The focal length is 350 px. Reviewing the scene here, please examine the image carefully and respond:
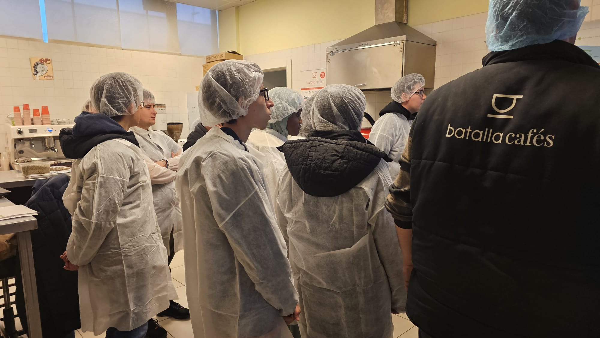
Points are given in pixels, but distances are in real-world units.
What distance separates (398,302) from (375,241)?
294 mm

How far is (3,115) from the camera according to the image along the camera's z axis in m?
4.82

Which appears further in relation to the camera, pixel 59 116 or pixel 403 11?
pixel 59 116

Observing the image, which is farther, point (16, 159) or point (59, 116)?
point (59, 116)

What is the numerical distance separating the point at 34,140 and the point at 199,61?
3251mm

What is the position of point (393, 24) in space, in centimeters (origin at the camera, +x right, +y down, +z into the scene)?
(108, -168, 411)

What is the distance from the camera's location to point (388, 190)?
145 cm

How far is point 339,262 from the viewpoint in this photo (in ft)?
4.84

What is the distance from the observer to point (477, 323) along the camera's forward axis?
0.91 metres

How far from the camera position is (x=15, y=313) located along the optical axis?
2.70 metres

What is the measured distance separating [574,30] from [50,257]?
93.4 inches

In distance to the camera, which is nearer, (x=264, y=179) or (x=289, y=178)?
(x=264, y=179)

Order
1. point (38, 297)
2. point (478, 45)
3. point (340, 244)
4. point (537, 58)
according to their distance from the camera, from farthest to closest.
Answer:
point (478, 45) → point (38, 297) → point (340, 244) → point (537, 58)

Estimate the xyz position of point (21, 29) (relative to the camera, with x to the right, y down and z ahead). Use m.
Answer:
(-3.83, -1.92, 4.88)

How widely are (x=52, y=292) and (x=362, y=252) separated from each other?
1636mm

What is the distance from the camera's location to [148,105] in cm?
290

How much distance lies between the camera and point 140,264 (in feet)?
5.74

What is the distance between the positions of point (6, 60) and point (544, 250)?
6230mm

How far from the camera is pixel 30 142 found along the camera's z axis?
4105 millimetres

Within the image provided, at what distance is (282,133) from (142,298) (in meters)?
1.46

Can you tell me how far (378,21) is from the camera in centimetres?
427

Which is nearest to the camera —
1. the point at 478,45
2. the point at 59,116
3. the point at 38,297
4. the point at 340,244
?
the point at 340,244

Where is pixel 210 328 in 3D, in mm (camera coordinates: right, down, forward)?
(-315, 558, 1241)
